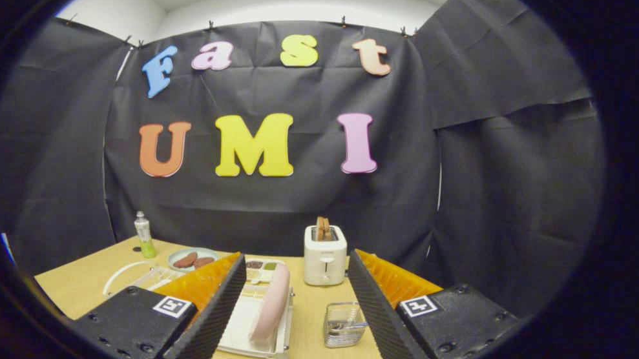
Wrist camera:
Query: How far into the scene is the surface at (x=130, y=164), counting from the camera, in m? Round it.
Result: approx. 0.69 m
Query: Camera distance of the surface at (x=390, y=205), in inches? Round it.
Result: approx. 36 in
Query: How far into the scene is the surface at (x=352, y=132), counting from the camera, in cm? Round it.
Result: approx. 89 cm
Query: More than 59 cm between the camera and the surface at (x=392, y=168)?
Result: yes
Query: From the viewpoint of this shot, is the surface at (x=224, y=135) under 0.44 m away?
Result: no
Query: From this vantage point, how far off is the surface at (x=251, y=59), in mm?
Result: approx. 827 mm
